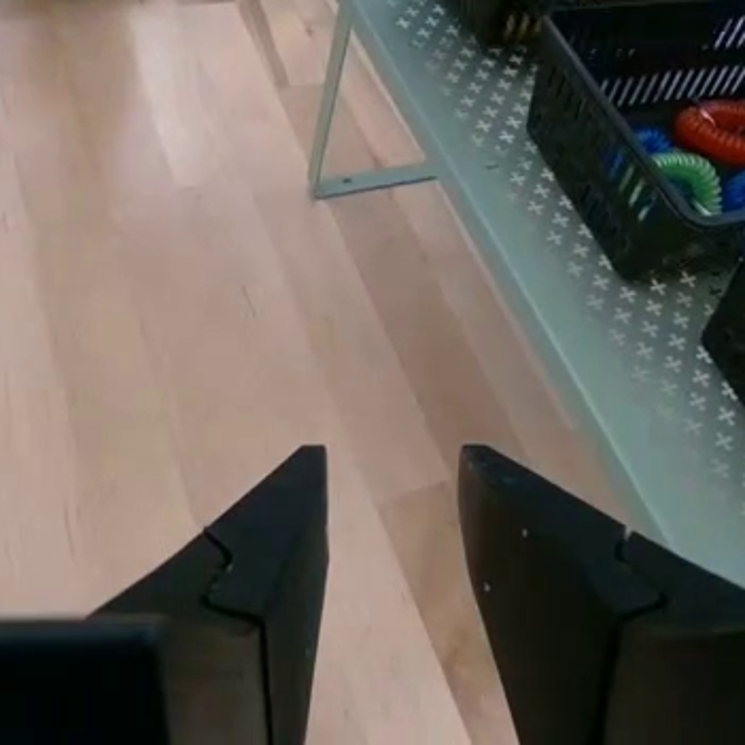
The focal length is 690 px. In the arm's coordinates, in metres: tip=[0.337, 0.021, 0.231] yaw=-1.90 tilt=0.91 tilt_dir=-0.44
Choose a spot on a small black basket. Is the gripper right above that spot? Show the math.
Small black basket: pixel (512, 22)
Where the gripper would land: (286, 672)
Offset right in the image ≈ 0.081 m
Offset up in the image ≈ 0.256 m
Image right, in the arm's axes = (cos(yaw), sin(yaw)) = (cos(-1.90), sin(-1.90)) = (-0.323, -0.946)
Image up, in the arm's axes = (-sin(yaw), cos(yaw)) = (0.946, -0.323)
Move = offset right * image right + offset up * image up = 0.081 * (-0.323, -0.946) + 0.256 * (0.946, -0.323) = (0.216, -0.159) m
Goal = tip + move = (0.337, 0.021) + (0.216, -0.159) = (0.553, -0.138) m
Distance to move = sqrt(0.216^2 + (-0.159)^2) = 0.268 m
Lined up (within 0.02 m)? 0.268 >= 0.02, so no
